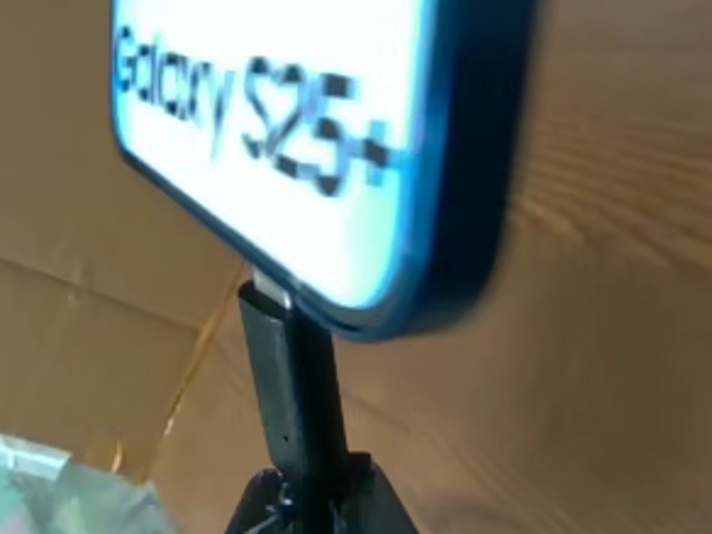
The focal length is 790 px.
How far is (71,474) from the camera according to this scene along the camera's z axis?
100.1 centimetres

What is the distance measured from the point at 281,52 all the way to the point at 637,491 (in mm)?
441

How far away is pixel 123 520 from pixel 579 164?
0.775m

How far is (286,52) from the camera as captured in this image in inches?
2.50

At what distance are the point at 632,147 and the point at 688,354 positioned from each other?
15.6 cm

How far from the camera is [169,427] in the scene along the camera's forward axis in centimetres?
100.8

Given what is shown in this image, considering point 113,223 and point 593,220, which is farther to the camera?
point 113,223

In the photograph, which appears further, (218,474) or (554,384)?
(218,474)

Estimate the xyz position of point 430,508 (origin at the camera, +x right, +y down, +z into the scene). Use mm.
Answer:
(51, 171, 575)

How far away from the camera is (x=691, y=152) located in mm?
505

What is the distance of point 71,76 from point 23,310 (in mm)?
282

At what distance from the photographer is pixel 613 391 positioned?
19.18 inches

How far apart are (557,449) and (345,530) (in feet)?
1.485

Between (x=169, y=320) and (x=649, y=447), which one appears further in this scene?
(x=169, y=320)

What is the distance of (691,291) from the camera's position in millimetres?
470

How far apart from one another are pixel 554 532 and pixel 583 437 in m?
0.059

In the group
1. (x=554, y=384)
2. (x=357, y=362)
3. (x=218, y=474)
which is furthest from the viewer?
(x=218, y=474)

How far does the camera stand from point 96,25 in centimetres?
86.0

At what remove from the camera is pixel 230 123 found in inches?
2.90

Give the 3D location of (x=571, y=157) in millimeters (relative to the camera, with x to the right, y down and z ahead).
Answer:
(156, -81, 590)

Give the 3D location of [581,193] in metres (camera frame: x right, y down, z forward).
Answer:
(0.157, -0.052, 0.567)

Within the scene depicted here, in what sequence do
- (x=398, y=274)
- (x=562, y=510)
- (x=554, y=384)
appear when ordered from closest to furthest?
(x=398, y=274)
(x=562, y=510)
(x=554, y=384)

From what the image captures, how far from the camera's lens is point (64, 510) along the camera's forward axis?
100.8 cm
